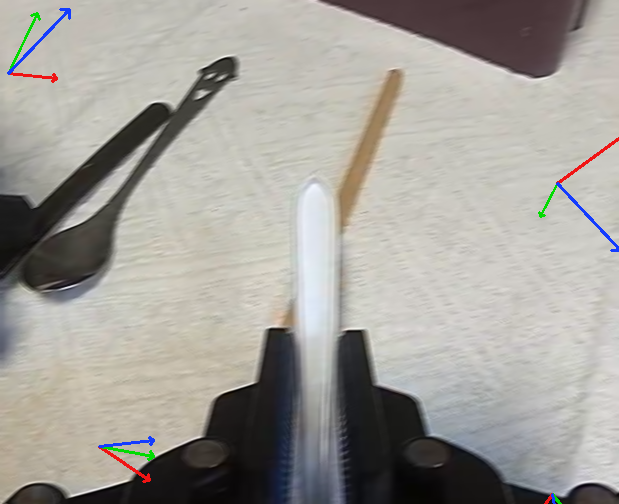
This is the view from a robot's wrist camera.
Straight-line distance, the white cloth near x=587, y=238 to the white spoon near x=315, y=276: 0.099 metres.
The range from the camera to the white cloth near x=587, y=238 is 0.175 metres.
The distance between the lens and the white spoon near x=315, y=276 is 0.146 metres.
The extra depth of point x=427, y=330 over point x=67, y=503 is 0.093 metres.
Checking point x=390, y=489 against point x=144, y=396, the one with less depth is point x=390, y=489.
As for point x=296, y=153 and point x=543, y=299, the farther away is point x=296, y=153.
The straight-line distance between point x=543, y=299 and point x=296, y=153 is 0.103 metres.
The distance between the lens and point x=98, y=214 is 0.192 metres.
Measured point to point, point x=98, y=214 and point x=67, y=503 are 0.140 metres apart.
